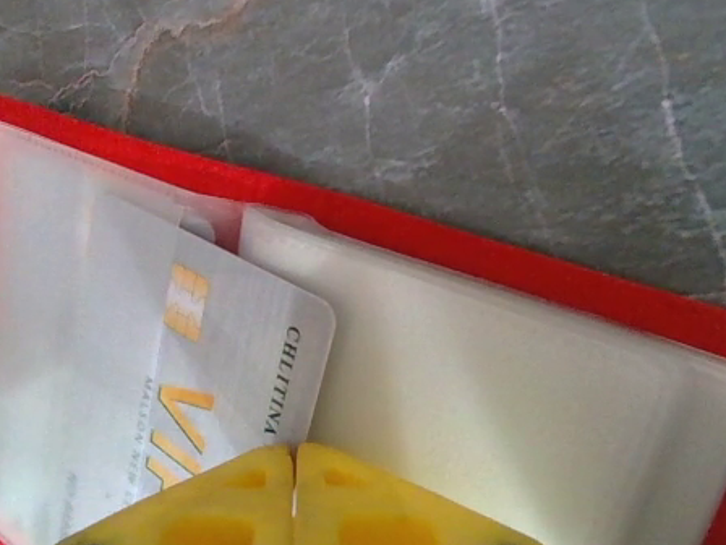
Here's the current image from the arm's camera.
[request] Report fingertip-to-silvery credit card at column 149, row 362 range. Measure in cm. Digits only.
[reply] 3.2
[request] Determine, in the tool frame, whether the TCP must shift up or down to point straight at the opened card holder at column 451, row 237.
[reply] up
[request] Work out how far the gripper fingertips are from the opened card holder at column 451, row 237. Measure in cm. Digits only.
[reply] 4.1
